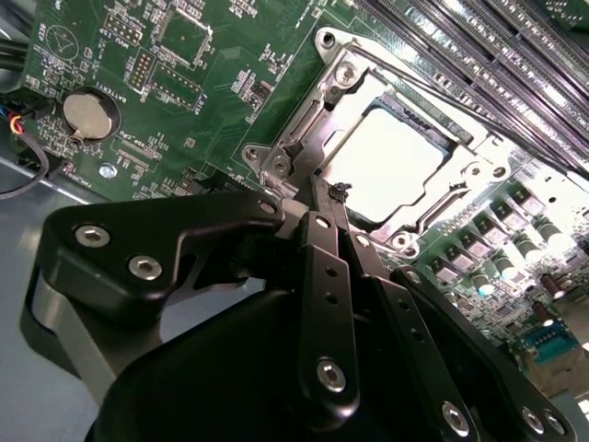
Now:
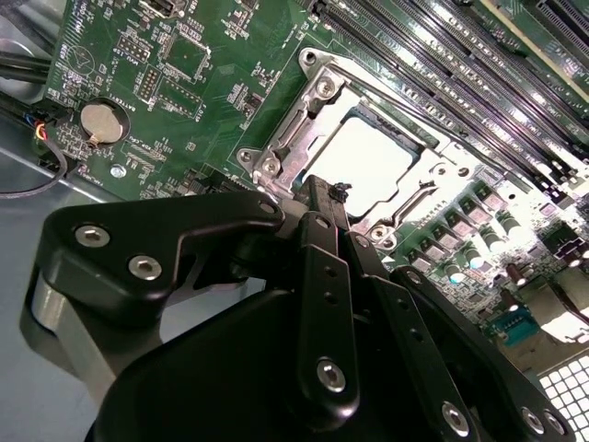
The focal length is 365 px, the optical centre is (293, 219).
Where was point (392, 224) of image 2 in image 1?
[416, 230]
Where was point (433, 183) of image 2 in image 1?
[464, 185]
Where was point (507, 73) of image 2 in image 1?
[558, 56]
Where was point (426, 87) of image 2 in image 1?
[463, 73]
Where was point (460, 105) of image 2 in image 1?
[501, 95]
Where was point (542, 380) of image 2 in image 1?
[581, 403]
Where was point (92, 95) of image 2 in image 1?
[76, 83]
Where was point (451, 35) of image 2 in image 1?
[495, 11]
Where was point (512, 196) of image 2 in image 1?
[552, 199]
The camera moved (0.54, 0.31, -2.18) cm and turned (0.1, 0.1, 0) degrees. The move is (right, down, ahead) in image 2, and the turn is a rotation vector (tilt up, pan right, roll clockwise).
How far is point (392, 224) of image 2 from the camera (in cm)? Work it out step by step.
Match in image 1: (416, 230)
Lens distortion: small
With the camera's turn undone = (416, 230) rotated by (-0.1, -0.1, 0) degrees = (415, 231)
Parallax in x = 415 - 392 = 23 px
Pixels from centre = 415 - 293 = 122 px
Depth = (focal length * move right - pixels from centre * move ahead) / parallax = (365 * 0.54 - 122 * (-2.18)) / 23 = (197.1 - (-265.96)) / 23 = 463.06 / 23 = 20.1 cm
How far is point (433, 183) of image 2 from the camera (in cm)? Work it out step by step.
Match in image 1: (464, 185)
Lens distortion: small
With the camera's turn undone = (464, 185) rotated by (-0.1, -0.1, 0) degrees = (463, 186)
Parallax in x = 463 - 433 = 30 px
Pixels from centre = 463 - 293 = 170 px
Depth = (focal length * move right - pixels from centre * move ahead) / parallax = (365 * 0.54 - 170 * (-2.18)) / 30 = (197.1 - (-370.6)) / 30 = 567.7 / 30 = 18.9 cm
